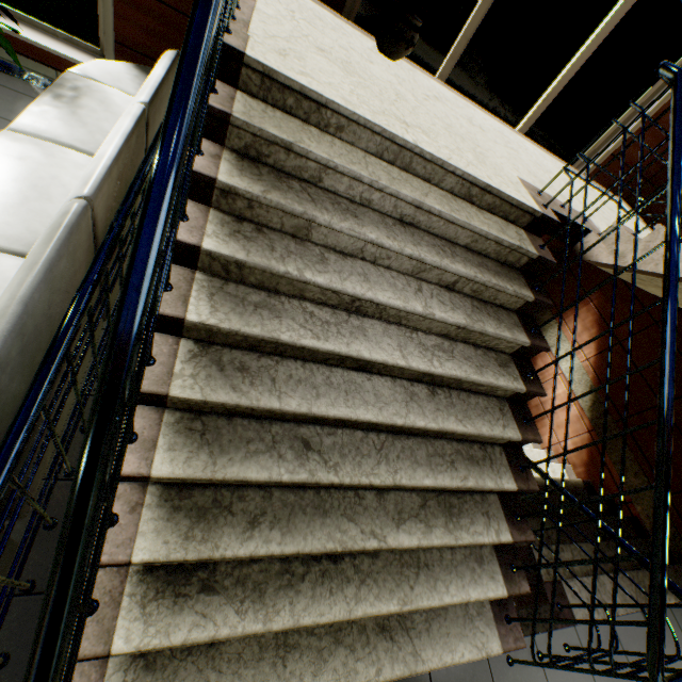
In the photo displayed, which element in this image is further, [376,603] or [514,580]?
[514,580]

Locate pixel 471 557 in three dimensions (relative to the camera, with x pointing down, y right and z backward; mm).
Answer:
(1451, 873, -2281)

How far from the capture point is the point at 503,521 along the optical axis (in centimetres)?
235

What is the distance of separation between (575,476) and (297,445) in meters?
5.37

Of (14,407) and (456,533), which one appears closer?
(14,407)

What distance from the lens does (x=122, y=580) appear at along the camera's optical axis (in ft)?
4.82

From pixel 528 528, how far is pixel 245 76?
3324 millimetres

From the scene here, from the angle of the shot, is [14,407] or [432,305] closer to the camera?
[14,407]

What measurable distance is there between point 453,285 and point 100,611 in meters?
2.50

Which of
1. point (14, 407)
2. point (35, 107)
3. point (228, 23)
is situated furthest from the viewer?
point (35, 107)

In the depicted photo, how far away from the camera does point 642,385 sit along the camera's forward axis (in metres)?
4.72

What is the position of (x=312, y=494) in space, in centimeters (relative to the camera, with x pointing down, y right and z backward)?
(84, -15, -186)

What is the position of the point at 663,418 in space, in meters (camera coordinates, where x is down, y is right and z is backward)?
(0.41, 1.70, -1.79)

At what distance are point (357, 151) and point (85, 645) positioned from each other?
8.85 feet

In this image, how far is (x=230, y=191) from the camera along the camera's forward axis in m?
1.65

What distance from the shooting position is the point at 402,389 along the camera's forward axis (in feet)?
6.97

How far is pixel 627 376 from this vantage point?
78.5 inches

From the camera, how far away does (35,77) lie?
3463 millimetres

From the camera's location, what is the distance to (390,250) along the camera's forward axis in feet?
6.69

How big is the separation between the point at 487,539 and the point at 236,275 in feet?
7.37

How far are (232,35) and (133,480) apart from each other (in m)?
2.19

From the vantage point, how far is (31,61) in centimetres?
346

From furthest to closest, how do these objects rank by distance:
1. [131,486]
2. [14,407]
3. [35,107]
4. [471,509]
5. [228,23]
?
1. [35,107]
2. [471,509]
3. [228,23]
4. [131,486]
5. [14,407]
